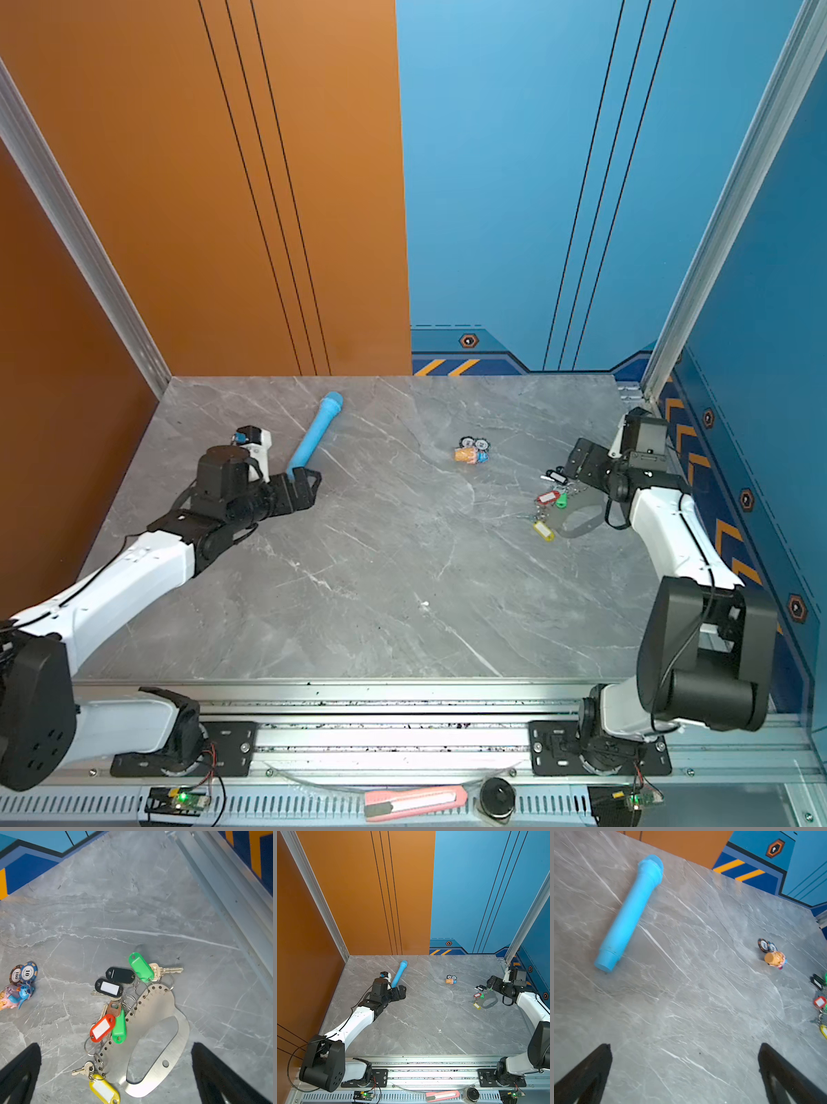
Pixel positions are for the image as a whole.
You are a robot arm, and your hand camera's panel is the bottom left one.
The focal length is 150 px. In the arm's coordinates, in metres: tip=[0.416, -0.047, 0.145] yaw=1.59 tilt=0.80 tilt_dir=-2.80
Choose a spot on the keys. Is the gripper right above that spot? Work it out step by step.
Keys: at (113, 1009)
Where the gripper would land: (143, 1027)
Error right in the image ≈ -0.044 m
Error up in the image ≈ 0.024 m
Image right, in the arm's axes = (cos(yaw), sin(yaw)) = (cos(1.59), sin(1.59)) = (-0.019, 1.000)
Image up, in the arm's axes = (-sin(yaw), cos(yaw)) = (-1.000, -0.019)
Move = error right · image right + error up · image up = -0.044 · (-0.019, 1.000) + 0.024 · (-1.000, -0.019) = (-0.023, -0.044) m
New position = tip + move = (0.416, -0.047) + (-0.023, -0.044) = (0.393, -0.091) m
Distance to move = √((-0.023)² + (-0.044)²) = 0.050 m
Lined up (within 0.02 m)? 0.050 ≥ 0.02, so no
